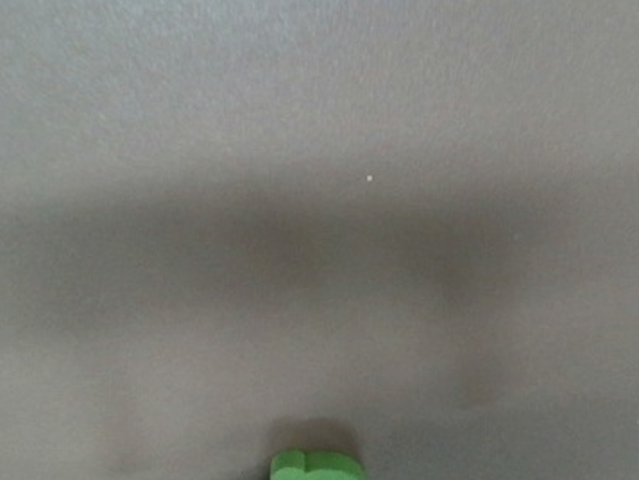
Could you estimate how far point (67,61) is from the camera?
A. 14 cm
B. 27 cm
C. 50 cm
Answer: A
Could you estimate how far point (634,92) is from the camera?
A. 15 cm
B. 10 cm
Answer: A
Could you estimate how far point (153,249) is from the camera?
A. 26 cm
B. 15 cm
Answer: B
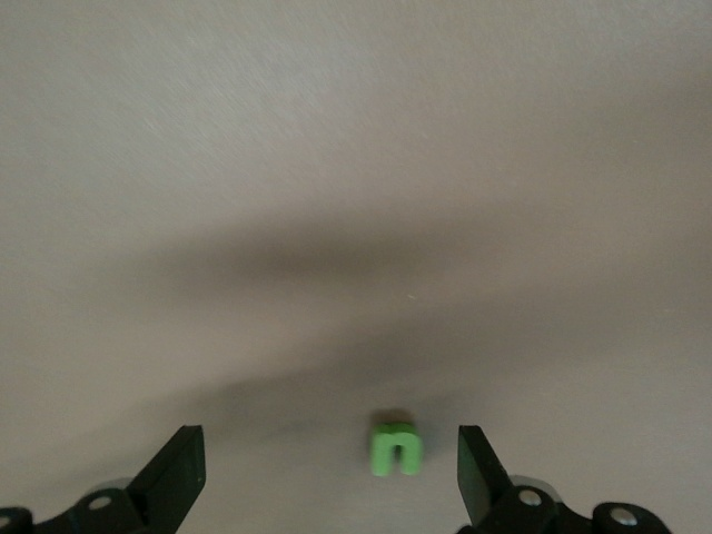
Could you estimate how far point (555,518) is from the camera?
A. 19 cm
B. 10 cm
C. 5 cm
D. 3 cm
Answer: B
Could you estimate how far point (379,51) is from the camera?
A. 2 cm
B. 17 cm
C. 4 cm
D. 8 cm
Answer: B
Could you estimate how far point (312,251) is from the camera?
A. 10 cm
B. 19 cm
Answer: B
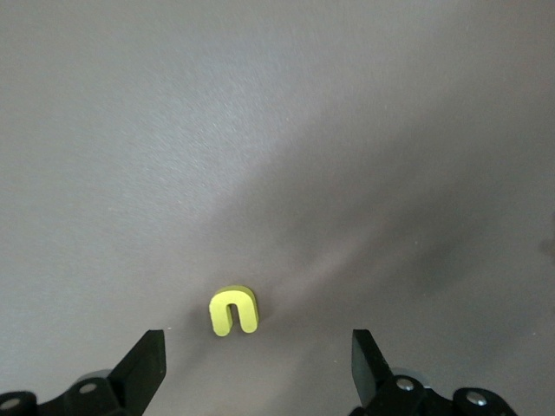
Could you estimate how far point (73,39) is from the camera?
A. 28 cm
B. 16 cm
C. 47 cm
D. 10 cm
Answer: B
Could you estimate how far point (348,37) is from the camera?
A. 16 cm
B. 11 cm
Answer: A
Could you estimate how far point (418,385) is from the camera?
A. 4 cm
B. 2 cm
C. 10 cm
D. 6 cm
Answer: C
